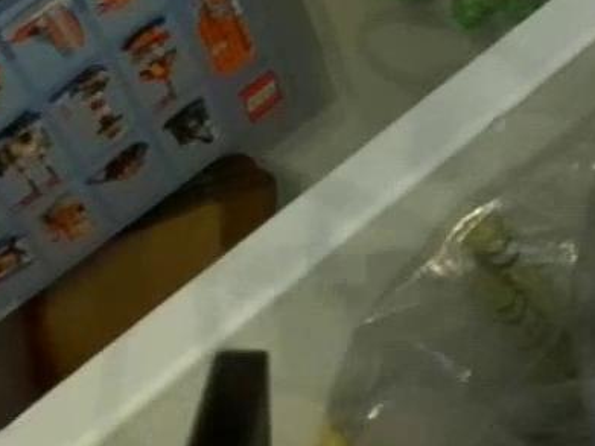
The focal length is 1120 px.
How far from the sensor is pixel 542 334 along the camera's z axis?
11.49 inches

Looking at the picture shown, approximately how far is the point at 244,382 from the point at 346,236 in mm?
116

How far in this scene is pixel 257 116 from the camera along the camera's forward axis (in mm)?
523

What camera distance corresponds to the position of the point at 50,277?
0.498 m

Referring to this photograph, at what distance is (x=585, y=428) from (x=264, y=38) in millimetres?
277

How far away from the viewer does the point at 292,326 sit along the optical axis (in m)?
0.258

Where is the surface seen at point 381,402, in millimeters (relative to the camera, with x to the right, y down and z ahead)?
(21, 44, 270)

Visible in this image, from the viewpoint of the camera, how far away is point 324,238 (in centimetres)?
25.7

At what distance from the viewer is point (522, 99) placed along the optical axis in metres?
0.270

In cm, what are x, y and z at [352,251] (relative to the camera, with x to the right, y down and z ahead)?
(1.3, 0.7, 25.8)

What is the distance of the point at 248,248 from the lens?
0.859 ft

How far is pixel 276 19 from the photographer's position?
1.883 feet

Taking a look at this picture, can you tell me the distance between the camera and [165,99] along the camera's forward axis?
486 mm

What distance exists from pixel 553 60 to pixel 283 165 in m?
0.349

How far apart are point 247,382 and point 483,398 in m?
0.152

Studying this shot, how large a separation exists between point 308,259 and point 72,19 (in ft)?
0.733

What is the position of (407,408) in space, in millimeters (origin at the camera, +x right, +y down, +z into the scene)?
(27, 46, 272)
